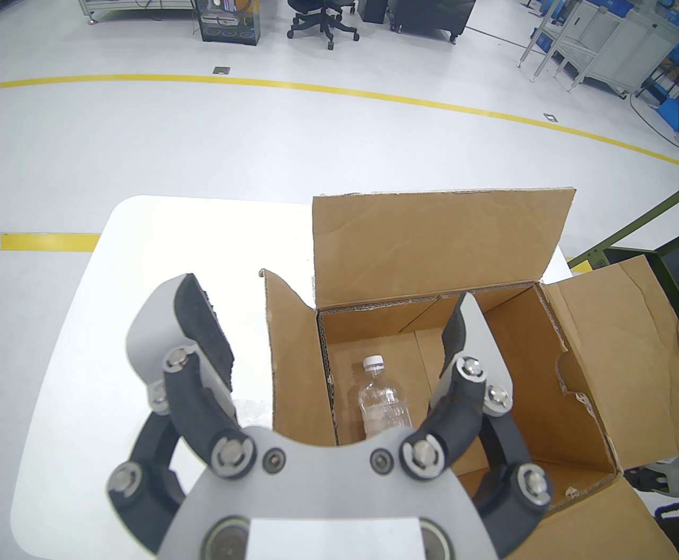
camera to the spot at (433, 46) distance pls
(Unit: m) -> approximately 2.5 m
What distance is the spot at (389, 278) from the camera at? (Unit: m) -> approximately 0.3 m
Is the spot at (435, 58) further back in the scene than the spot at (389, 180)? -> yes
Tell me how far into the scene the spot at (590, 108) sits, measured from the camera. (Unit: m) -> approximately 2.6 m
Now find how far the spot at (389, 278) is from the spot at (275, 192). (Unit: m) -> approximately 1.2 m
Say the depth of the spot at (275, 192). (Unit: m) -> approximately 1.3 m
